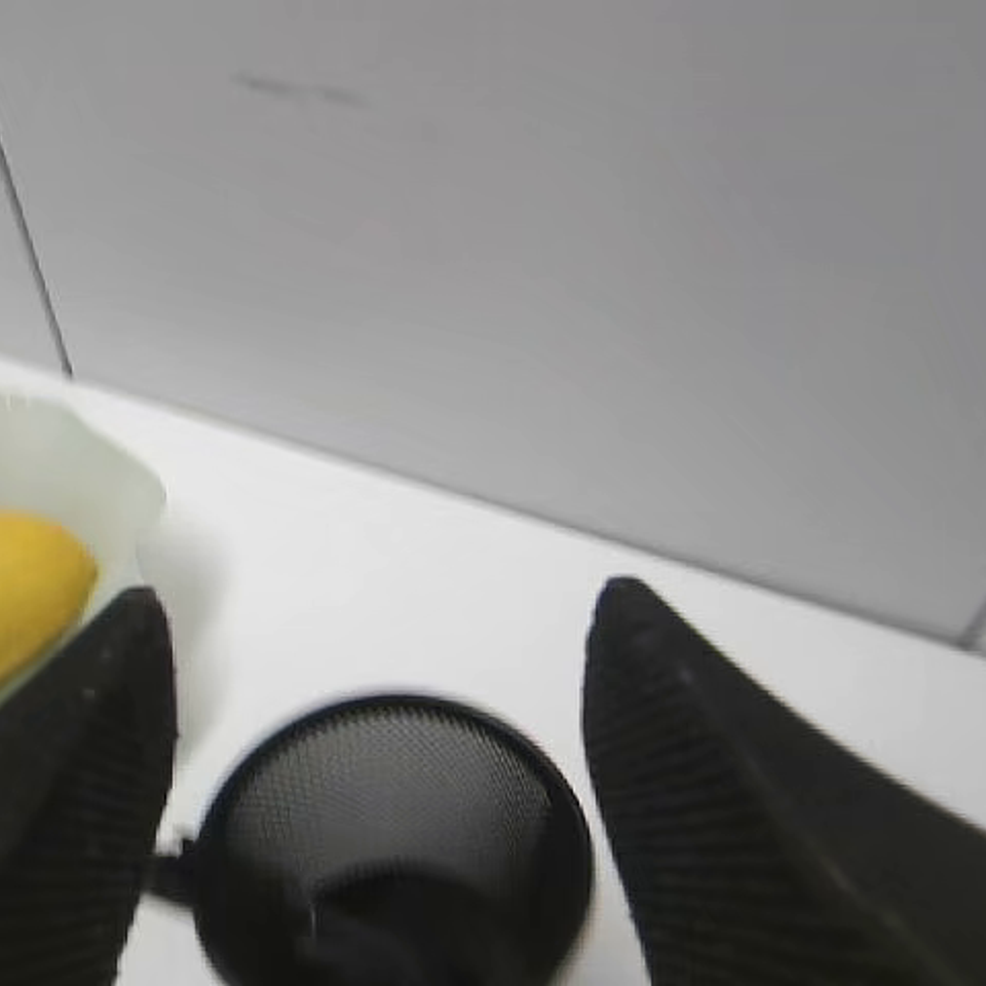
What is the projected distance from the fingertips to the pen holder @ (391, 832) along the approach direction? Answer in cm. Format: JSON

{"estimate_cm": 7.1}

